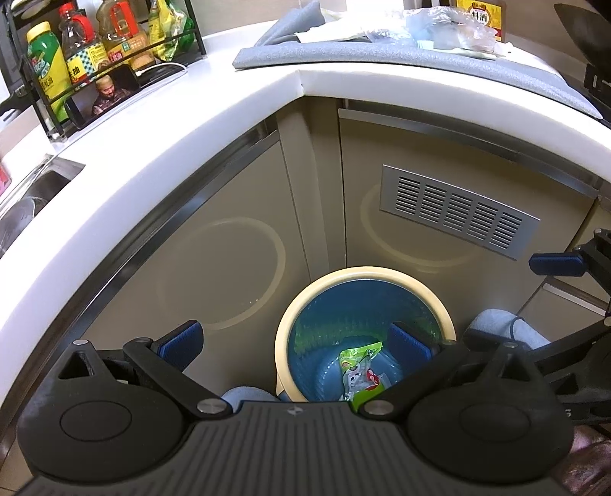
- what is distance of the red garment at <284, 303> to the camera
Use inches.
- I can't answer that: there isn't a red garment in the photo.
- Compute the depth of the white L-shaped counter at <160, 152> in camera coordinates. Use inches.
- About 7.6 in.
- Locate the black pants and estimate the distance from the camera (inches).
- This photo doesn't show any black pants.
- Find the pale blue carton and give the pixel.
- This image doesn't seem to have a pale blue carton in it.
